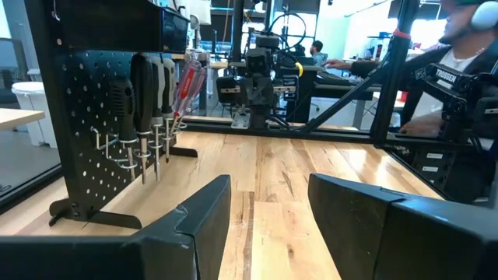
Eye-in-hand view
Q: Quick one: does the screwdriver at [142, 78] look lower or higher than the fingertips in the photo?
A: higher
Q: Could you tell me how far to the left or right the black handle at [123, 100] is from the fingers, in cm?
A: 16.2 centimeters to the left
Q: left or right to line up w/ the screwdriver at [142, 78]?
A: left
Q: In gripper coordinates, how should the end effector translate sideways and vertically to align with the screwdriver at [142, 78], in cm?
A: 15.2 centimeters to the left, then 2.3 centimeters up
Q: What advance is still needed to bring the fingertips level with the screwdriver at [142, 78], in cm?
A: about 23.9 centimeters
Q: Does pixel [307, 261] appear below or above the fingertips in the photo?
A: below
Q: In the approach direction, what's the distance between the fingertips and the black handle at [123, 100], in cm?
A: about 19.8 centimeters
